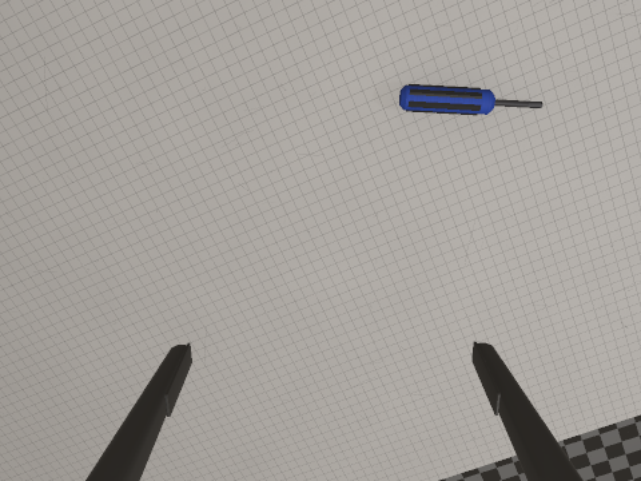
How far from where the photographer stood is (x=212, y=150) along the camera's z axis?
0.417 meters

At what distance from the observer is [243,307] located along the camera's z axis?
1.530 feet

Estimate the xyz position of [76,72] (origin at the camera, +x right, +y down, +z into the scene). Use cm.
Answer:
(-17.0, -11.7, 39.7)

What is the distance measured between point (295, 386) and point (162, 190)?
203mm

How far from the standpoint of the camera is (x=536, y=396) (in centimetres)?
49.6

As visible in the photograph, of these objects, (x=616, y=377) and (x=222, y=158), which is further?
(x=616, y=377)

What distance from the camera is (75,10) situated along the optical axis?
38.2 centimetres

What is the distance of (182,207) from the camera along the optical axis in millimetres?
434

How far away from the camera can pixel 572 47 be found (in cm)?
38.7

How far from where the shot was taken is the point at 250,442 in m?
0.519

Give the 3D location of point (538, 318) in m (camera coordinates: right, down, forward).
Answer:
(0.179, 0.064, 0.467)

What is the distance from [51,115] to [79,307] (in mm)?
157

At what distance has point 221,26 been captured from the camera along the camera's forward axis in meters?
0.384

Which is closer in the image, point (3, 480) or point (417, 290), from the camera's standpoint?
point (417, 290)

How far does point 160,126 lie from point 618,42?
1.059 feet

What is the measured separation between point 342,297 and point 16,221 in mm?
260

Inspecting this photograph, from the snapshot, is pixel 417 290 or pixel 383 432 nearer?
pixel 417 290

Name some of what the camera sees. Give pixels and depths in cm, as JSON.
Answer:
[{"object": "screwdriver", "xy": [454, 100], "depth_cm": 38.4}]
